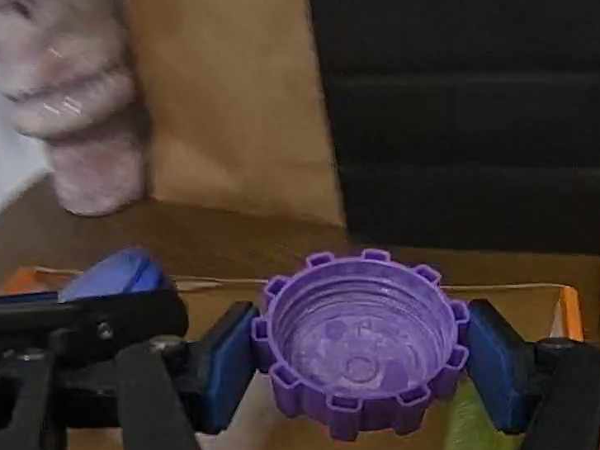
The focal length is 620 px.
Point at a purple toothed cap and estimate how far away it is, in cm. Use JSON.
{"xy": [358, 340], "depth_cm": 13.7}
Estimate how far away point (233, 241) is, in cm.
48.3
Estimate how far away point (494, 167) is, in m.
0.390
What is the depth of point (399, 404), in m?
0.118
